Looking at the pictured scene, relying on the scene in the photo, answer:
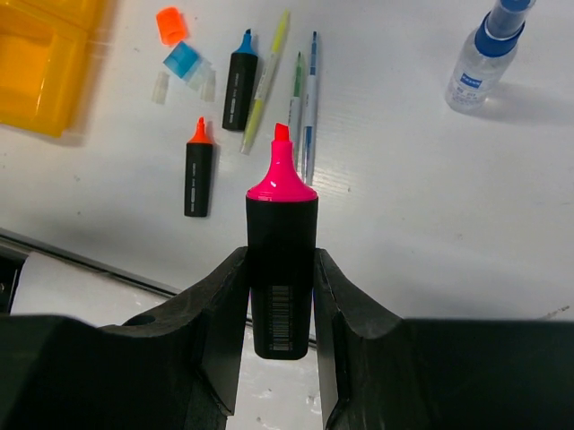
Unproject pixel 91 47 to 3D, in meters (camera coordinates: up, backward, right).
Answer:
(0.191, -0.402, -0.234)

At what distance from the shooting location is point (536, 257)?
27.5 cm

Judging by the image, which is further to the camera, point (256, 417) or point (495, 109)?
point (256, 417)

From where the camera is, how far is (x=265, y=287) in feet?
0.465

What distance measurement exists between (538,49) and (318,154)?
0.648ft

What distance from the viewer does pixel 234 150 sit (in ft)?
1.145

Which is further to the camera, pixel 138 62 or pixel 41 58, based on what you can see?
pixel 41 58

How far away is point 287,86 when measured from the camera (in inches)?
13.27

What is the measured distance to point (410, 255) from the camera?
301mm

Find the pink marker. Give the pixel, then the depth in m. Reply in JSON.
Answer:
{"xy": [282, 296], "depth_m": 0.143}

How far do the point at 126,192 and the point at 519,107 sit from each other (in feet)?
1.262

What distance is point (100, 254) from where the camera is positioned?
0.387 meters

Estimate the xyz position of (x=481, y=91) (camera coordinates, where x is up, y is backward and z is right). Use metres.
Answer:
(0.087, -0.251, 0.134)

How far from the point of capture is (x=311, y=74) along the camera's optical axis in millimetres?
326

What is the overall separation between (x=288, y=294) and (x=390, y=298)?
0.187 metres

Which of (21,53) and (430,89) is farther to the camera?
(21,53)

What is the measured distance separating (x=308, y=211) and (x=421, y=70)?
238 mm

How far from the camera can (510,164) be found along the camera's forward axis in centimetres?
28.4

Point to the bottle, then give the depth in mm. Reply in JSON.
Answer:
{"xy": [484, 54], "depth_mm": 210}
